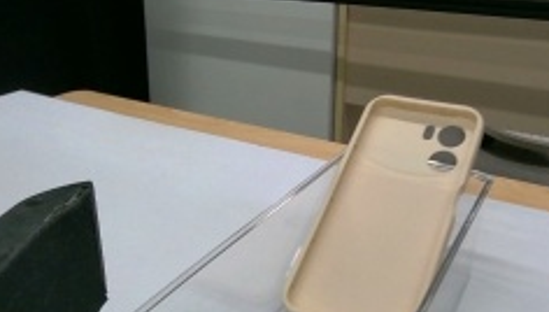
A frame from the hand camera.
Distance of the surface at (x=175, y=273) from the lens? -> 34.2 centimetres
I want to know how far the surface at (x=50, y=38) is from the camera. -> 159.3 centimetres
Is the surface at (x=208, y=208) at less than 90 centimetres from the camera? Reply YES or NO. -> YES
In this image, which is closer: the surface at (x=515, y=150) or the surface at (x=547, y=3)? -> the surface at (x=547, y=3)
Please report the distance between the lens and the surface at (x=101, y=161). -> 51.1 centimetres
